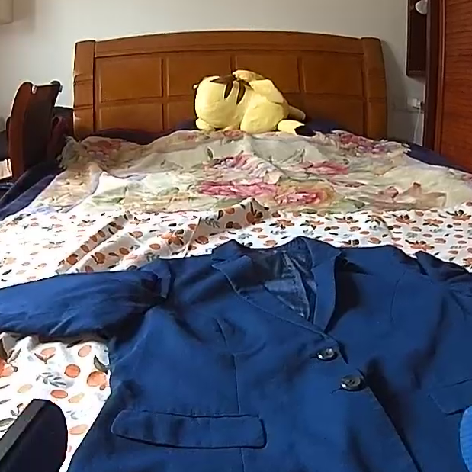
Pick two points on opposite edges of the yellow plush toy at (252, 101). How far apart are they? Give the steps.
Real size ≈ 35.9 cm
Edges: (195, 101), (286, 101)
Size in the image = 286 - 195 = 91 px
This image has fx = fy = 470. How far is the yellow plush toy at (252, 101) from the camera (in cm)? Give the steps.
Distance from the camera = focal length × real size / size in the image = 470 × 35.9 / 91 = 185.4 cm
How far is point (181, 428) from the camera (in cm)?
37.9
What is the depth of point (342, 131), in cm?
193.0
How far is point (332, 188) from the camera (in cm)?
122.9
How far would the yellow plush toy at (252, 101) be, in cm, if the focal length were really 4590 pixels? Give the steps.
Distance from the camera = focal length × real size / size in the image = 4590 × 35.9 / 91 = 1810.8 cm
